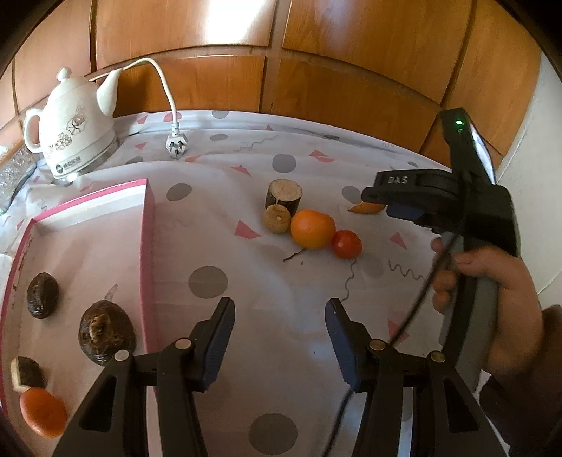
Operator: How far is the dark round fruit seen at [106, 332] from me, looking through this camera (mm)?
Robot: That's 94 millimetres.
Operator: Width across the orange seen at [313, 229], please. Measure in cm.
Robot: Best guess: 3.9 centimetres.
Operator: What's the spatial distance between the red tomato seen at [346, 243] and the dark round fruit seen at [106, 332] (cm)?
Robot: 20.3 centimetres
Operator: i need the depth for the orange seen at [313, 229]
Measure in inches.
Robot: Estimated at 7.2 inches.
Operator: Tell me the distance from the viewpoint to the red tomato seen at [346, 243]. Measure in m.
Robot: 0.191 metres from the camera.
